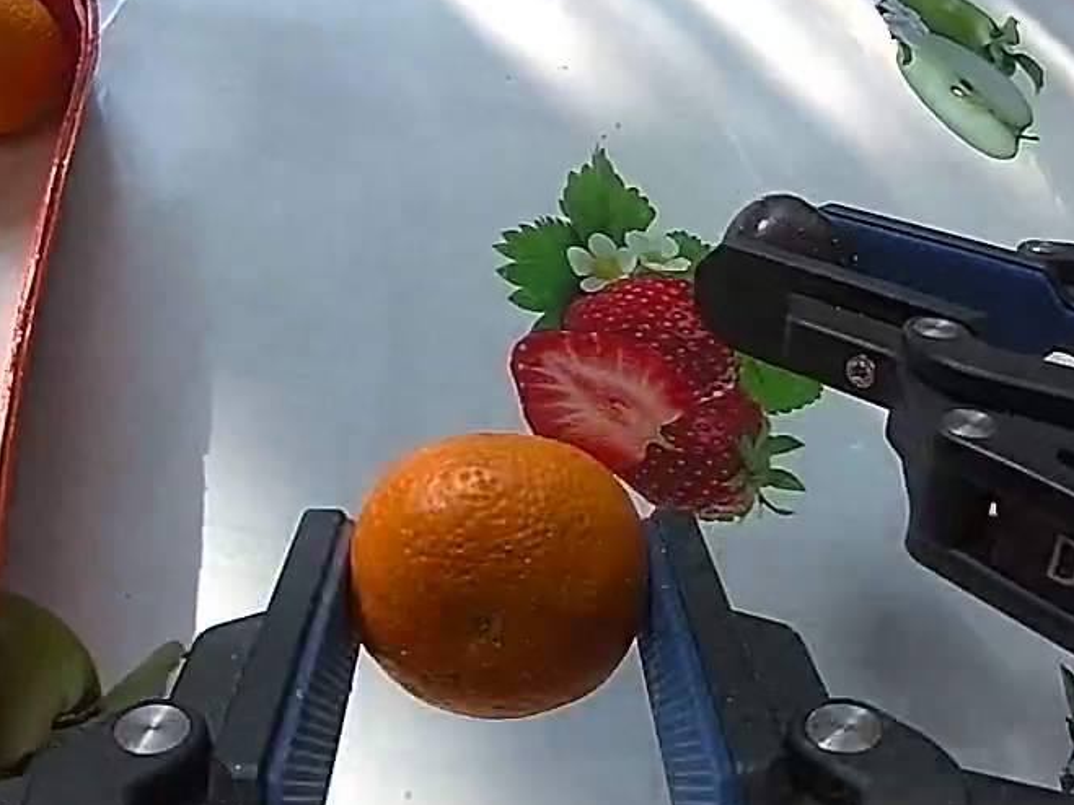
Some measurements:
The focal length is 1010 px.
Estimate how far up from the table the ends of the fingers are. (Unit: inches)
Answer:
2.2 in
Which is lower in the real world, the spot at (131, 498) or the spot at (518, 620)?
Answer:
the spot at (131, 498)
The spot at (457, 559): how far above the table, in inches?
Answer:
3.1 in
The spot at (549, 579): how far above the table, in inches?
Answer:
3.1 in
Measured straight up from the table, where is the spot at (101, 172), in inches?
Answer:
0.0 in
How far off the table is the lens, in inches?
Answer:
7.1 in
